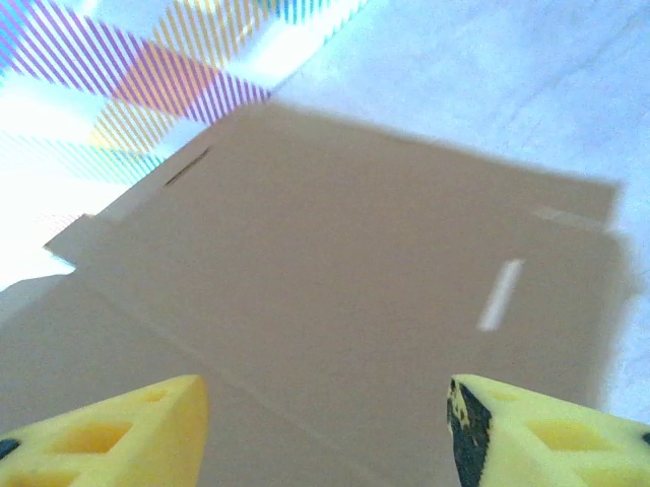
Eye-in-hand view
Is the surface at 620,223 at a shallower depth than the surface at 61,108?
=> Yes.
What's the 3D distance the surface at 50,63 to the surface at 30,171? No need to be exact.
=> About 19 centimetres apart.
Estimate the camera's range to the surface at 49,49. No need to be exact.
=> The camera is 35 centimetres from the surface at 49,49.
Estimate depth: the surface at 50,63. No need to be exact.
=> 36 centimetres.
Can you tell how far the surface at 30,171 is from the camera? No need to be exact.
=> About 49 centimetres from the camera.
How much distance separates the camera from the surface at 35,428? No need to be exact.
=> The surface at 35,428 sits about 7 centimetres away.
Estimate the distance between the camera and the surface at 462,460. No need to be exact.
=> It's roughly 9 centimetres from the lens.
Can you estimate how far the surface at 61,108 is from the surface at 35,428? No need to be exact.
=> Best guess: 45 centimetres.
